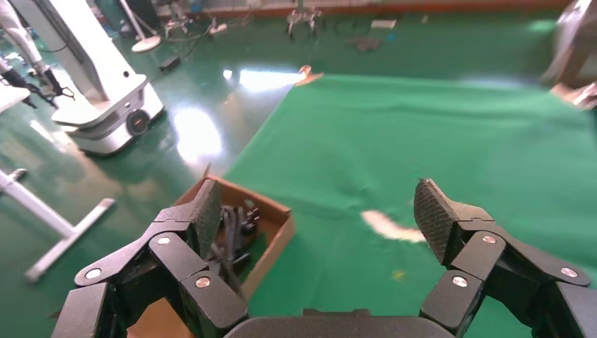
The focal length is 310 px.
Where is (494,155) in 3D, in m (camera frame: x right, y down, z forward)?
(0.319, -0.029, 0.497)

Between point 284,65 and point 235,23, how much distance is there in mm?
1317

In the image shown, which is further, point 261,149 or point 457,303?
point 261,149

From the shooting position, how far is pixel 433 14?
103.75 inches

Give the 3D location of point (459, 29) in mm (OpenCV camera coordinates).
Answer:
(1250, -1117, 2372)

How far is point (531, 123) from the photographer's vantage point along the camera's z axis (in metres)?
0.53

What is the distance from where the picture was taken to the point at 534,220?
41.2cm

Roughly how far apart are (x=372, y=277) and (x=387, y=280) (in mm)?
19

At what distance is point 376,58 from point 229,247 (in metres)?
2.20

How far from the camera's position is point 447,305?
0.255 ft

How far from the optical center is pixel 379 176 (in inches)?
20.05

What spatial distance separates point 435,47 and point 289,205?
2253 millimetres

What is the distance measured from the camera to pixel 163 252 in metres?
0.10

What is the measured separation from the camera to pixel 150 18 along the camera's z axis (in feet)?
12.63

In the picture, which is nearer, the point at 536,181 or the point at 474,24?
the point at 536,181

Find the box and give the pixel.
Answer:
(276, 207)

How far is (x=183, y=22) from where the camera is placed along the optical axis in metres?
3.73

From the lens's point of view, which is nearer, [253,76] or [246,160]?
[246,160]
